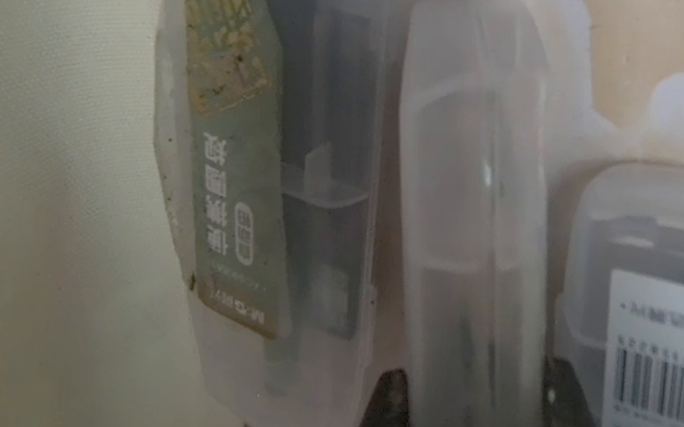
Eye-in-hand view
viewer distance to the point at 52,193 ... 13.8 cm
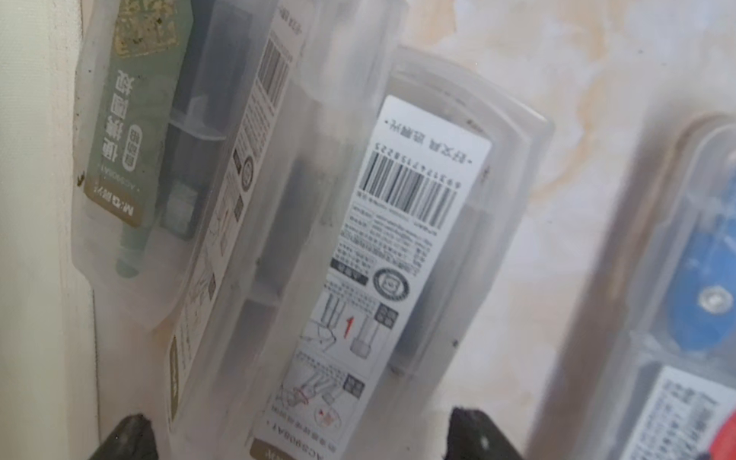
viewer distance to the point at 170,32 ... 11.9 cm
